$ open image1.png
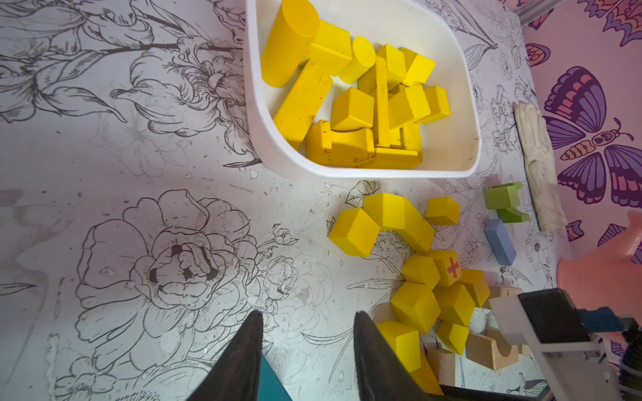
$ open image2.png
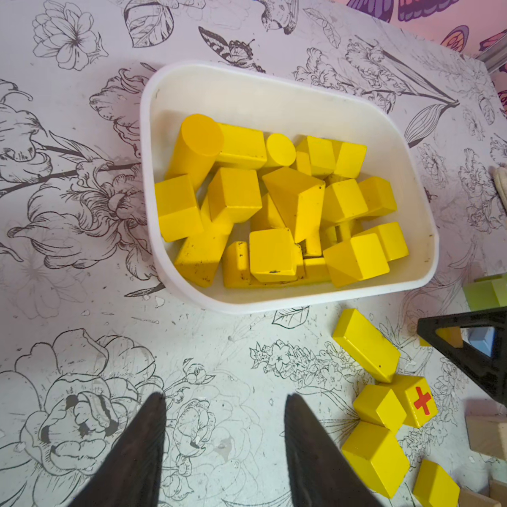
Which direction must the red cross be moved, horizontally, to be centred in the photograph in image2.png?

left

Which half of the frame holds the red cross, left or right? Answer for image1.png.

right

